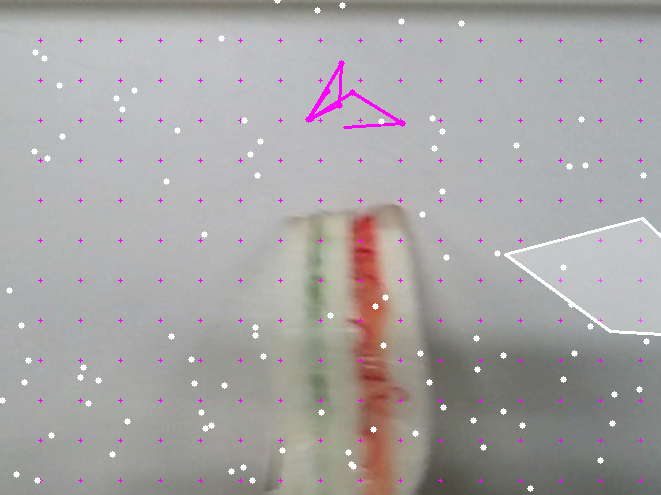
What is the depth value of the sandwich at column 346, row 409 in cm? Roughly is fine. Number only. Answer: 27
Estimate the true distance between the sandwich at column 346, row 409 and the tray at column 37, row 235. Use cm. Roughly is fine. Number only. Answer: 15
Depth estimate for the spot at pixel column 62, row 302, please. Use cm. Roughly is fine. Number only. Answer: 31
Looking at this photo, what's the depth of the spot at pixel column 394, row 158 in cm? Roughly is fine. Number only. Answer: 30
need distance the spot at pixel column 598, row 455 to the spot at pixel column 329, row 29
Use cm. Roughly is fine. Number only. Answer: 21
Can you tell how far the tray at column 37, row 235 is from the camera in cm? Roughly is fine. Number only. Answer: 31
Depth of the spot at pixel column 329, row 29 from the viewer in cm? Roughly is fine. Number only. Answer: 30
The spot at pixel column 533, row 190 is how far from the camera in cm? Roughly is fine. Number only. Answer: 30
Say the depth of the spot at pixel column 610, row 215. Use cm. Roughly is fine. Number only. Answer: 31
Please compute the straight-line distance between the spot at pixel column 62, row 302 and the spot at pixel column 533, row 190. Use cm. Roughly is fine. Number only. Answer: 20
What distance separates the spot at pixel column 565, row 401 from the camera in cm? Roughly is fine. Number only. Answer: 31
